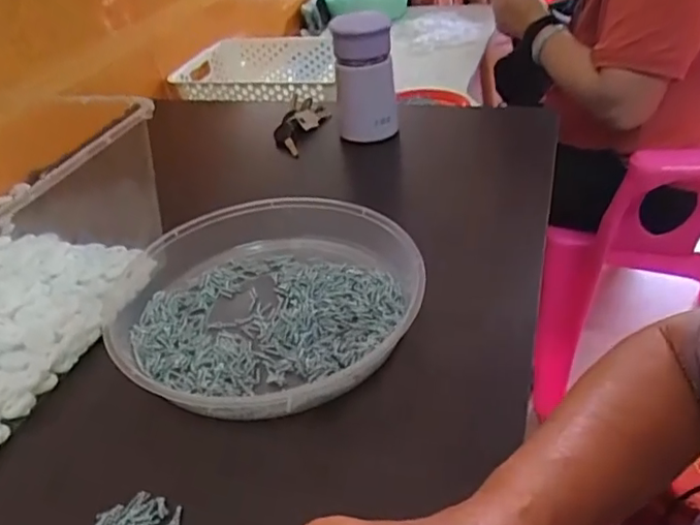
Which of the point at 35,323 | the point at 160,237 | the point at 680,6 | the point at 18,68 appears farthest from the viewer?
the point at 680,6

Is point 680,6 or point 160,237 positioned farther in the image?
point 680,6

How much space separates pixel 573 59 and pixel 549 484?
891 mm

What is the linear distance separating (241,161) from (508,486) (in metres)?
0.834

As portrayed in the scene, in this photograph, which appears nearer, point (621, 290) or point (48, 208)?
point (48, 208)

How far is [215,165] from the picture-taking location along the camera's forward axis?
1.015m

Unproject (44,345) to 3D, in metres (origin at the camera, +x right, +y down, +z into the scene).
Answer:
(-0.225, 0.061, 0.439)

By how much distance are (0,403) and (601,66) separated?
0.895m

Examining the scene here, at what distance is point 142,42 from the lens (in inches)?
37.80

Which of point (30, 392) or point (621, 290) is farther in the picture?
point (621, 290)

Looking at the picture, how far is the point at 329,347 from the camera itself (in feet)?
1.399

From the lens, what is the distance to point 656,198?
0.898 metres

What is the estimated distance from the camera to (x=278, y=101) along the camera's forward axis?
92.6cm

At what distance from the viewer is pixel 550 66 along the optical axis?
1040 mm

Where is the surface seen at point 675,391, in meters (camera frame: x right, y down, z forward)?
(0.172, 0.068, 0.313)

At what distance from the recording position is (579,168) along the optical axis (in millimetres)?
1009

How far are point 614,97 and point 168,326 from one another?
2.484ft

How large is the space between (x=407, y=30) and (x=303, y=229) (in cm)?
103.8

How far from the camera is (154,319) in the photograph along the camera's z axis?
47.1cm

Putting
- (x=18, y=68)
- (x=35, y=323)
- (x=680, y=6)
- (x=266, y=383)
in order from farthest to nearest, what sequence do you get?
(x=680, y=6) > (x=18, y=68) > (x=35, y=323) > (x=266, y=383)

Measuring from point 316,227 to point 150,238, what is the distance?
152mm

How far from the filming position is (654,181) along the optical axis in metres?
0.883

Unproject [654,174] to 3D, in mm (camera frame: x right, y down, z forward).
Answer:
(443, -128, 871)
